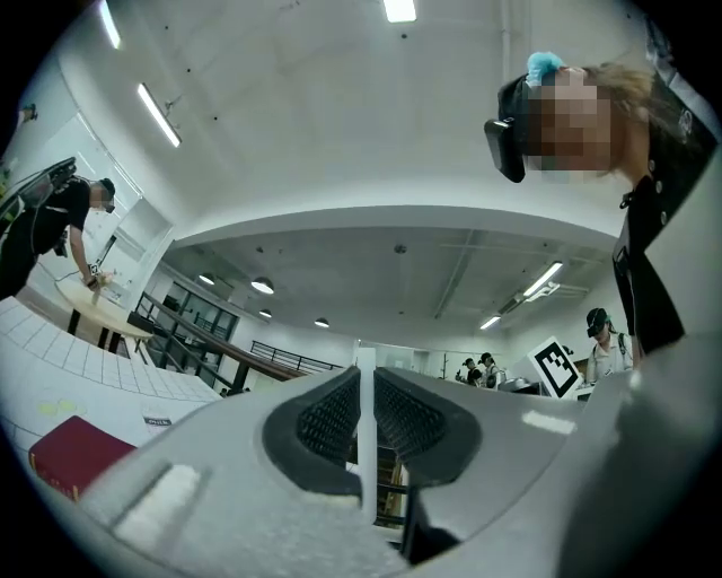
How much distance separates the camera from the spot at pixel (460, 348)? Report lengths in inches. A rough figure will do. About 196 in from the camera.
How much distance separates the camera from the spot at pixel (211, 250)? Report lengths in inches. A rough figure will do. About 167 in from the camera.
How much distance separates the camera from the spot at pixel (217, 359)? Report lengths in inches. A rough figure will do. About 204 in from the camera.
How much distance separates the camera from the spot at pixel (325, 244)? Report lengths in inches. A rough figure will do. About 135 in from the camera.
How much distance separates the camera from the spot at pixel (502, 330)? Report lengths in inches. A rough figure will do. About 198 in from the camera.
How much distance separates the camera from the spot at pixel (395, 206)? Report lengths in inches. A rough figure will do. About 45 in from the camera.
